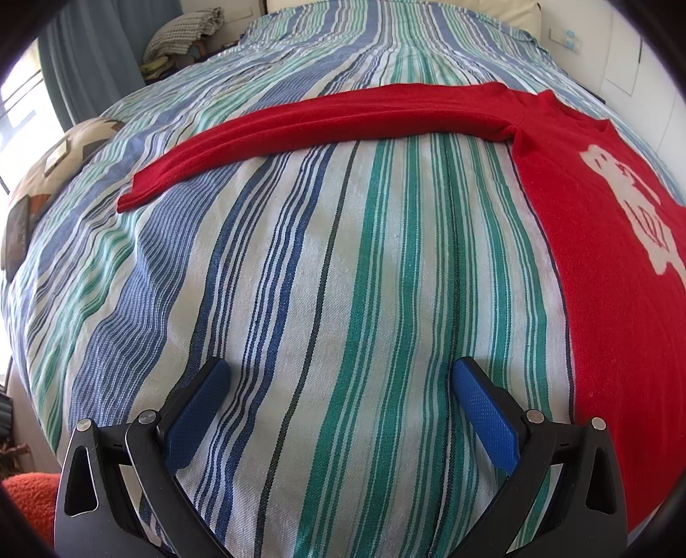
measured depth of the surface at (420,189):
5.2 inches
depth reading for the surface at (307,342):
3.7 inches
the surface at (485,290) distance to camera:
4.0 inches
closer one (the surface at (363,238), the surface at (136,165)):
the surface at (363,238)
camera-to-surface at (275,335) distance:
3.8 inches
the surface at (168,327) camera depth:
3.9 inches
